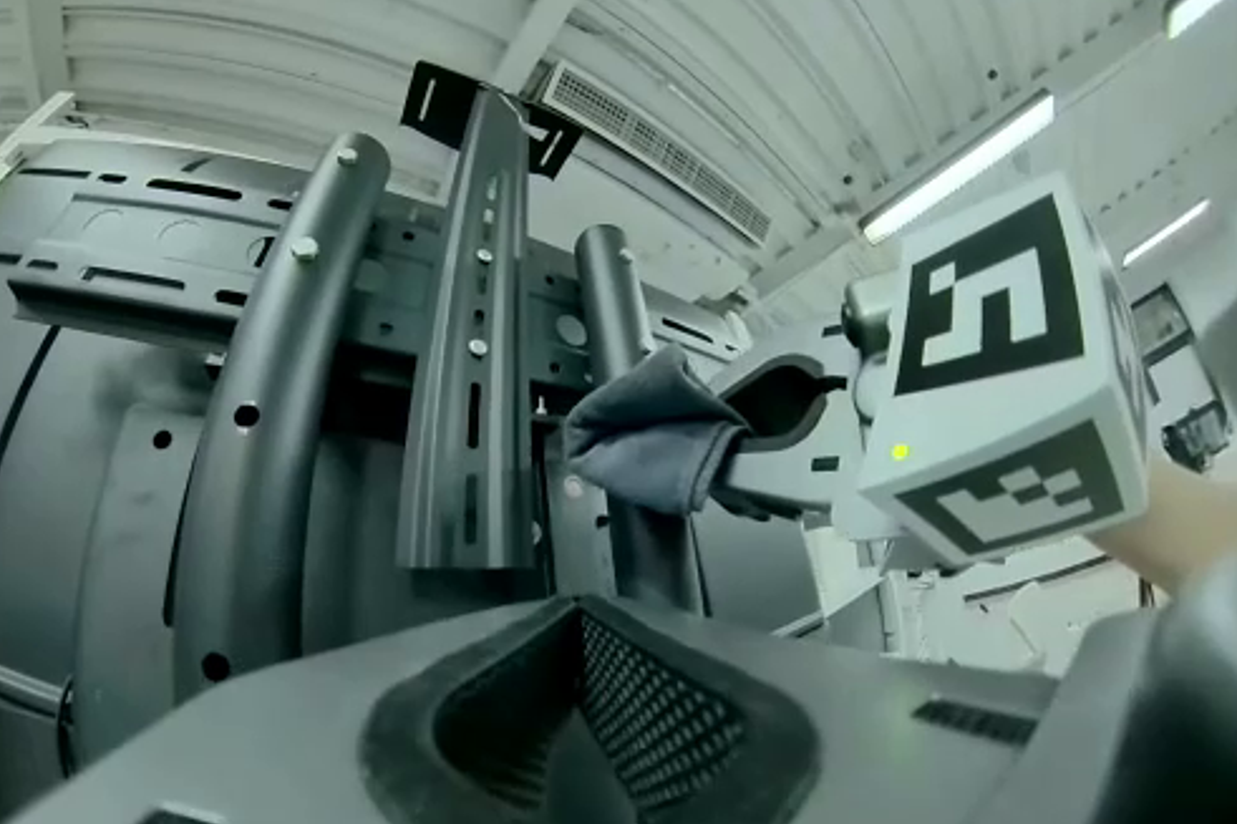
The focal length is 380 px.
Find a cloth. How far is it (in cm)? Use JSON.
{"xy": [653, 439], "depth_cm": 17.2}
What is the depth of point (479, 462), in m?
0.213
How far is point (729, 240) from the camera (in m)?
1.663
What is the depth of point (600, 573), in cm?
27.5
